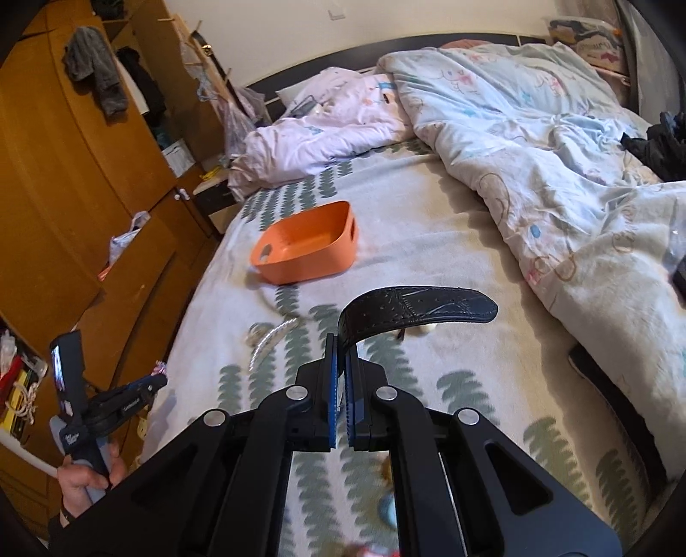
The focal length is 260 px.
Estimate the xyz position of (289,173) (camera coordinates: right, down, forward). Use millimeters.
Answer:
(-162, -331, 813)

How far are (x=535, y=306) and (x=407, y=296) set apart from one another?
293 millimetres

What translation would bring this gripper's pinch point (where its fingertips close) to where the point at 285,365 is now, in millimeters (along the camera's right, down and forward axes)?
(-80, 97, 242)

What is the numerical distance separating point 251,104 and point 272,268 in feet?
3.83

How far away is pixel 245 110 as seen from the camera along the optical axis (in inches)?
44.10

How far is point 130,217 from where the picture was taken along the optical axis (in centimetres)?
101.8

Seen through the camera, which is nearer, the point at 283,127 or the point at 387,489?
the point at 387,489

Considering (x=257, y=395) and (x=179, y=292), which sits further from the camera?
(x=179, y=292)

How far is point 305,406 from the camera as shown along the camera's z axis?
7.5 centimetres

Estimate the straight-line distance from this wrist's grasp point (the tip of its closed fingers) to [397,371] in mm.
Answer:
188

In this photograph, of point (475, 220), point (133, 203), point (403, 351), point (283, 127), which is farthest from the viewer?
point (133, 203)

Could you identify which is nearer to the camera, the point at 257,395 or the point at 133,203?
the point at 257,395

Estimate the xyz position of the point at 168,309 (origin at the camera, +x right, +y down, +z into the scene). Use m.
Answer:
(-0.801, 0.165, 1.059)

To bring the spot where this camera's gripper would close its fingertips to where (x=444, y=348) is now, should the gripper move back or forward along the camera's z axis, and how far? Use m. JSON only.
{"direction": "forward", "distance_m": 0.167}

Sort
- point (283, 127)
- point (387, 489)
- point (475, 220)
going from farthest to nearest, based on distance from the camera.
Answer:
point (283, 127)
point (475, 220)
point (387, 489)

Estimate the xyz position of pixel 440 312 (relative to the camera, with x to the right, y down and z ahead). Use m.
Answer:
(0.039, 0.015, 0.096)

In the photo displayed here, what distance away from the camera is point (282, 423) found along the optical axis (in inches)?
2.55

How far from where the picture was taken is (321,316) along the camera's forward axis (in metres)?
0.39

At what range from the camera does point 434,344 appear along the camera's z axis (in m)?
0.31

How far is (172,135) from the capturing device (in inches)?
55.75

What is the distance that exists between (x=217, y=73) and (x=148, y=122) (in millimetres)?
644

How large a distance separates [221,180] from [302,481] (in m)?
1.53

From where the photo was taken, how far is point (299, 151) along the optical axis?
2.569 feet

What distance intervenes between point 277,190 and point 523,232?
762 mm

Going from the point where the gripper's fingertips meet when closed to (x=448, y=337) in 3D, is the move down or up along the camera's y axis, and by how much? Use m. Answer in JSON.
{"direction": "down", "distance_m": 0.042}

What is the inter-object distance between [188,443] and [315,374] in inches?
2.02

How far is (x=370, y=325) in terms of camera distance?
98 mm
